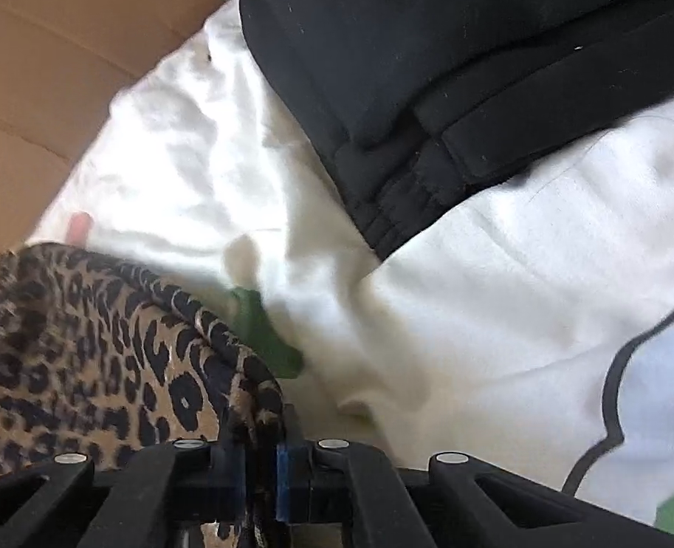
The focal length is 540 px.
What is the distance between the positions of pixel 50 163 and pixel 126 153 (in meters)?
0.178

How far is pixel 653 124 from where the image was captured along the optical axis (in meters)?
0.153

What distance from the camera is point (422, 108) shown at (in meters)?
0.186

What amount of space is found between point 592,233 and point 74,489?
159 mm

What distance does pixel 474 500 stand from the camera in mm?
79

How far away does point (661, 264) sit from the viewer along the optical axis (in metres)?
0.145

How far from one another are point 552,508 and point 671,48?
152mm

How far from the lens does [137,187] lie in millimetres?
355

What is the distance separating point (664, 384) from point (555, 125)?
89 mm

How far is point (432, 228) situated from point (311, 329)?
0.191 feet

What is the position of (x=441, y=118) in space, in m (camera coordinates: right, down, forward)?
(0.037, -0.053, 0.182)

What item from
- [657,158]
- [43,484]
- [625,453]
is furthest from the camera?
[657,158]

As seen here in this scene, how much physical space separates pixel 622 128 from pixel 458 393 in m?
0.103

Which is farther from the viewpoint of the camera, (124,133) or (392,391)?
(124,133)

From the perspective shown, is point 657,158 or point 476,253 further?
point 476,253

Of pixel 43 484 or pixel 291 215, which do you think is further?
pixel 291 215

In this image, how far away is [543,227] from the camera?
0.571ft

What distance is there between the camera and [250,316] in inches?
8.88

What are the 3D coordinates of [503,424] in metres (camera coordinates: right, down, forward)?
(0.049, 0.043, 0.151)

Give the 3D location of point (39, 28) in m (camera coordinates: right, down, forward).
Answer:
(-0.237, -0.207, 0.370)

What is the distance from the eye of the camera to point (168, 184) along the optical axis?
12.71 inches

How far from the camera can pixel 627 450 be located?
0.404 ft

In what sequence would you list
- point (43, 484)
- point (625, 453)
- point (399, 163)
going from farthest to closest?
point (399, 163) > point (625, 453) > point (43, 484)
